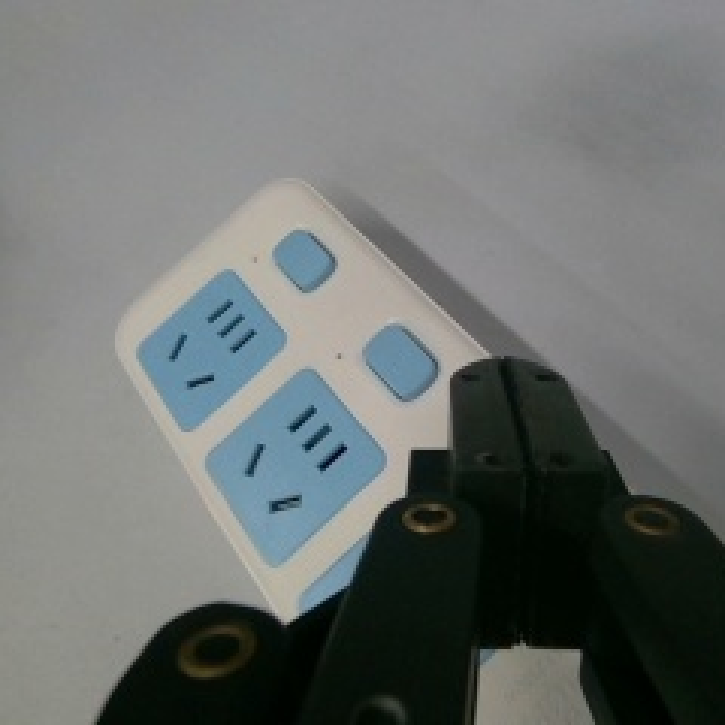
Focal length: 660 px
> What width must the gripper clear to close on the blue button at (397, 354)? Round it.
1 cm
